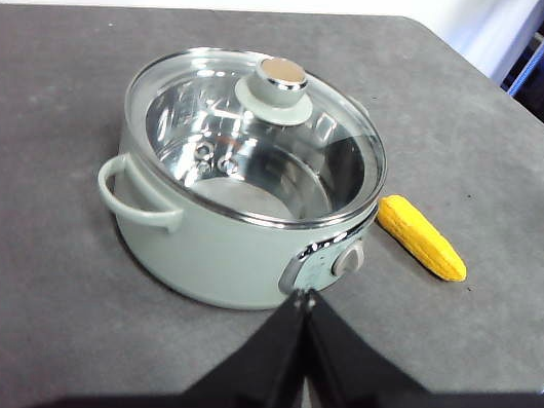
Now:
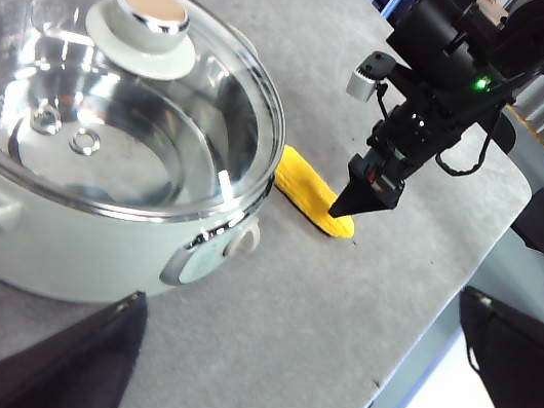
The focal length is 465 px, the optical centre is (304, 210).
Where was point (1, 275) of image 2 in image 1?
[164, 277]
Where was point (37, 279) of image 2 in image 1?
[189, 279]
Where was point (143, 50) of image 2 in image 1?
[274, 105]
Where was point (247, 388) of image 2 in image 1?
hidden
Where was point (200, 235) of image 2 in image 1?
[310, 246]
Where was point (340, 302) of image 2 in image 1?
[451, 342]
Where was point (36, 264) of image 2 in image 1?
[189, 265]
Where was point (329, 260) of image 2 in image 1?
[441, 302]
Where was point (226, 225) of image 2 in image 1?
[332, 240]
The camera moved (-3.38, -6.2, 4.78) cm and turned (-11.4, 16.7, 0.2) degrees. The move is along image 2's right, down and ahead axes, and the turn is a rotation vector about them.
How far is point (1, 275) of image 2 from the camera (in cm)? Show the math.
In image 1: (164, 277)
Lens distortion: small
Without the rotation = (164, 277) rotated by (11.4, -16.7, -0.2) degrees = (-1, 187)
Shift in y = 187 - 275 = -88 px
Pixels from centre = 187 - 210 = -23 px
Depth = (focal length * move down - pixels from centre * move ahead) / shift = (465 * (-6.2) - (-23) * 4.78) / (-88) = (-2883 - (-109.94)) / (-88) = -2773.06 / (-88) = 31.5 cm
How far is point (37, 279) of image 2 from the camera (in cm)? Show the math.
In image 1: (189, 279)
Lens distortion: small
Without the rotation = (189, 279) rotated by (11.4, -16.7, -0.2) degrees = (31, 189)
Shift in y = 189 - 279 = -90 px
Pixels from centre = 189 - 210 = -21 px
Depth = (focal length * move down - pixels from centre * move ahead) / shift = (465 * (-6.2) - (-21) * 4.78) / (-90) = (-2883 - (-100.38)) / (-90) = -2782.62 / (-90) = 30.9 cm
